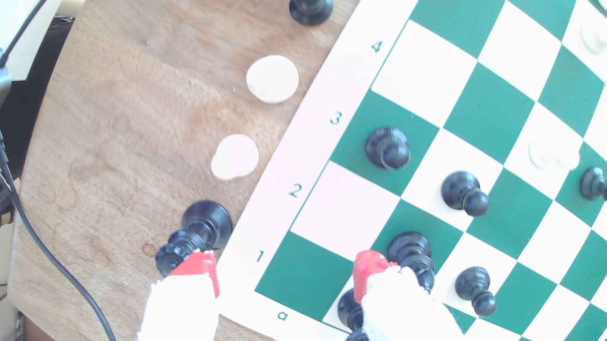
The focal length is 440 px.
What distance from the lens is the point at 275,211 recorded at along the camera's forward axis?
0.194 m

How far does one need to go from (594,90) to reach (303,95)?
151mm

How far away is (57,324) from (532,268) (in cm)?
28.7

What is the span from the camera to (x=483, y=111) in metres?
0.180

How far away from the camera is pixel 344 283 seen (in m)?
0.198

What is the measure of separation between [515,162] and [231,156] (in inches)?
5.18

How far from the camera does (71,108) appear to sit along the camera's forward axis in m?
0.193

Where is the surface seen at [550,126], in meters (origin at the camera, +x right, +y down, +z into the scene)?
(0.120, -0.022, 0.178)

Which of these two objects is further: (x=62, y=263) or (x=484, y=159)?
(x=62, y=263)

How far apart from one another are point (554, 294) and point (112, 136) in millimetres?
249

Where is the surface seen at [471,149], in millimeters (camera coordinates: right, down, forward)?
(75, -10, 183)

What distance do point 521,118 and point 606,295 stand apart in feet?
0.443

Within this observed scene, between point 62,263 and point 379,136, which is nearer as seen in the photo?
point 379,136

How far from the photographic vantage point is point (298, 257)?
0.647 feet

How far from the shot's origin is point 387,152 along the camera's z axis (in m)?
0.176

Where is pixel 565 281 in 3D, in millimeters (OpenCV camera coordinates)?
(146, 62, 193)

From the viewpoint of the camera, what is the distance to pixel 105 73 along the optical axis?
0.189 metres

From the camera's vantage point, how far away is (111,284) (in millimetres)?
210

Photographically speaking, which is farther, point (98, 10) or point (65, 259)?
point (65, 259)

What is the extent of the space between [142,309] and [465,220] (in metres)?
0.173

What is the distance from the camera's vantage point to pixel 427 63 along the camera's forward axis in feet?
0.584
